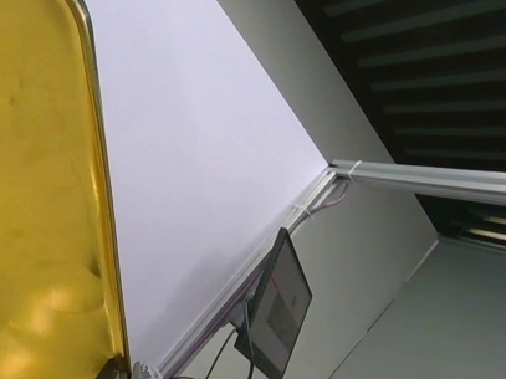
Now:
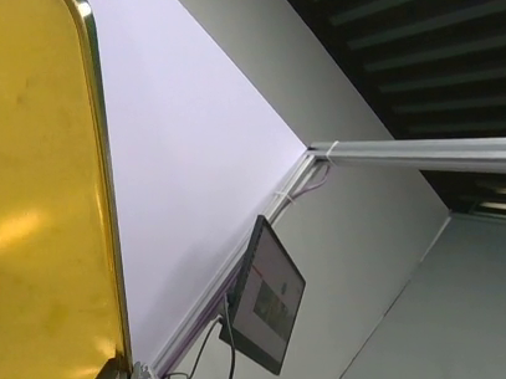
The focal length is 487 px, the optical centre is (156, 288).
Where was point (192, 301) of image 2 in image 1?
[203, 306]
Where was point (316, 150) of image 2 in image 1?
[337, 168]
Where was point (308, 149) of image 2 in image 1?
[329, 166]
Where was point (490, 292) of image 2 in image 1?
[471, 317]
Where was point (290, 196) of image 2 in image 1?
[308, 211]
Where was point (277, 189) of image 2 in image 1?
[296, 202]
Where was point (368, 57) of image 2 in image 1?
[375, 77]
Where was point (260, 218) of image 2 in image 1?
[282, 230]
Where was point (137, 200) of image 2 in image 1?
[160, 202]
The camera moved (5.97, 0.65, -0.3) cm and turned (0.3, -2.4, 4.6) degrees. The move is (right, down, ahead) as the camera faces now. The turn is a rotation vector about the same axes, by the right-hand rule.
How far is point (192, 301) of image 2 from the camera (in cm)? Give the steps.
Same point in image 1: (203, 306)
Lens distortion: small
With the camera's turn undone = (203, 306) rotated by (-0.3, 2.4, -4.6) degrees = (225, 304)
Shift in x = 225 − 192 = 33 px
Pixels from centre = 225 − 156 = 69 px
Depth = (focal length × move right − pixels from centre × move ahead) ÷ shift = (487 × 5.97 − 69 × (-0.3)) ÷ 33 = (2907.39 − (-20.7)) ÷ 33 = 2928.09 ÷ 33 = 88.7 cm
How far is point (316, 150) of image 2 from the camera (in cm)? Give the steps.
Same point in image 1: (337, 168)
Lens distortion: small
With the camera's turn undone = (337, 168) rotated by (-0.3, 2.4, -4.6) degrees = (350, 154)
Shift in x = 350 − 316 = 34 px
Pixels from centre = 350 − 156 = 194 px
Depth = (focal length × move right − pixels from centre × move ahead) ÷ shift = (487 × 5.97 − 194 × (-0.3)) ÷ 34 = (2907.39 − (-58.2)) ÷ 34 = 2965.59 ÷ 34 = 87.2 cm
